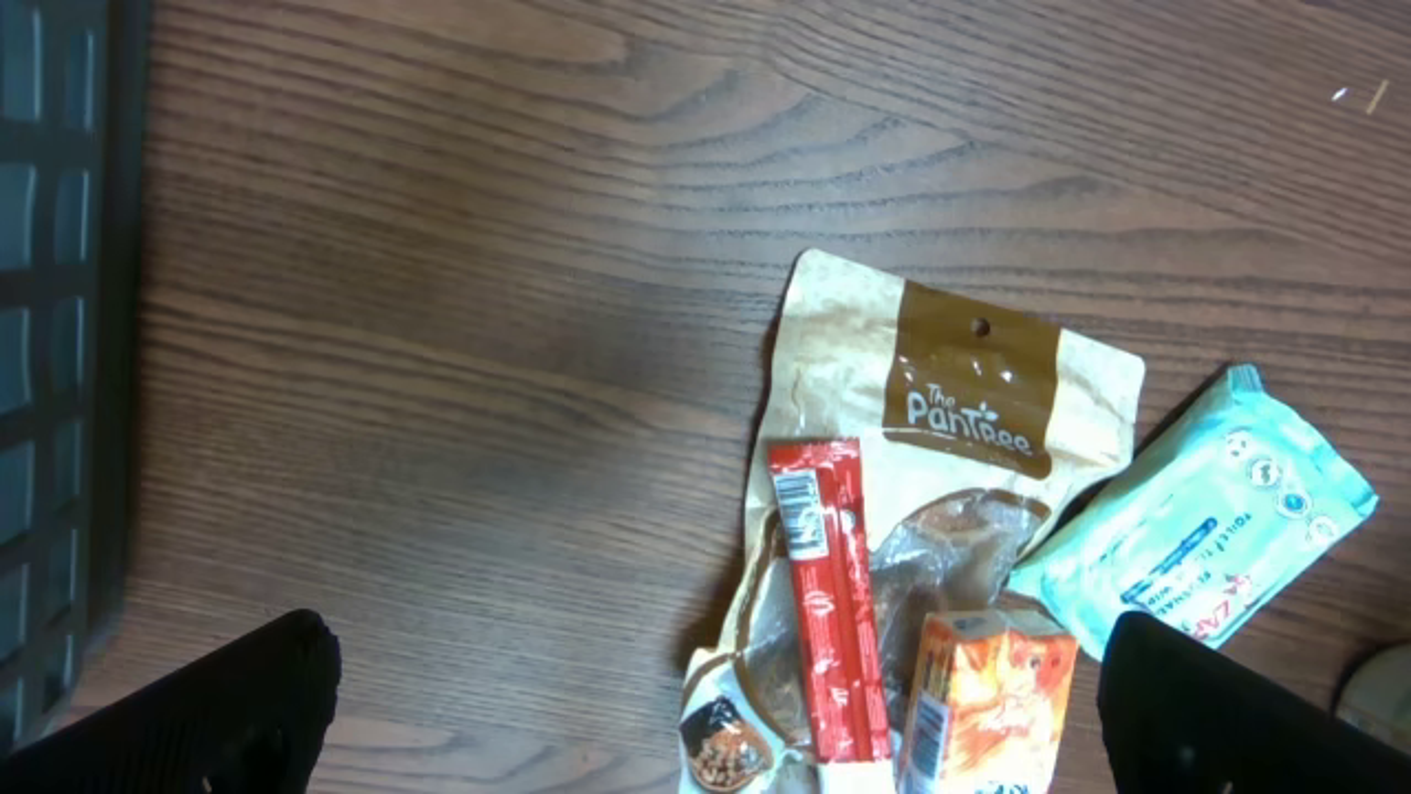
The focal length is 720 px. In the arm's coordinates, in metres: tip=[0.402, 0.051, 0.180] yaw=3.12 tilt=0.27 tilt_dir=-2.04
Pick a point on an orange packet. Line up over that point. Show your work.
Orange packet: at (986, 713)
Where the gripper would land: (649, 386)
Error right in the picture ≈ 0.114 m
Error up in the picture ≈ -0.108 m
Picture right, in the arm's axes = (cos(yaw), sin(yaw)) = (cos(3.12), sin(3.12)) = (-1.000, 0.022)
Picture up, in the arm's axes = (-sin(yaw), cos(yaw)) = (-0.022, -1.000)
Move = error right × picture right + error up × picture up = 0.114 × (-1.000, 0.022) + (-0.108) × (-0.022, -1.000) = (-0.112, 0.111) m
Goal = tip + move = (0.402, 0.051) + (-0.112, 0.111) = (0.290, 0.162) m
Length of the move = √((-0.112)² + 0.111²) = 0.158 m
Lined up to begin with (within 0.02 m)? 0.158 ≥ 0.02, so no
